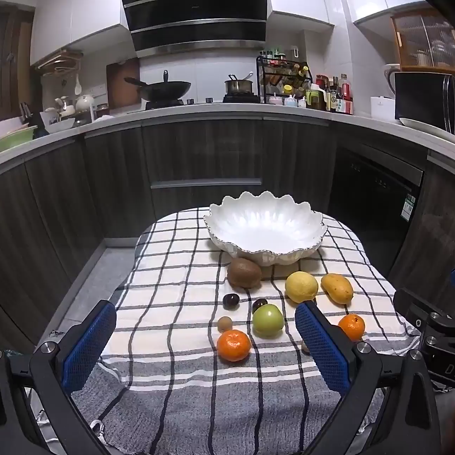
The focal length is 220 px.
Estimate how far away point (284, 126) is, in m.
0.90
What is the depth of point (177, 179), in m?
1.10
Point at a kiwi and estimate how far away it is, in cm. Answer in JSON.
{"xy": [244, 272], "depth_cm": 37.3}
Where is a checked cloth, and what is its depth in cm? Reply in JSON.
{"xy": [172, 381], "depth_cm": 24.5}
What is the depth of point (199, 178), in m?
1.09
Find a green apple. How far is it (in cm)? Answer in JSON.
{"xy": [268, 320], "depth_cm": 28.2}
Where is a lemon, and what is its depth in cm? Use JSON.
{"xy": [301, 286], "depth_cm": 32.4}
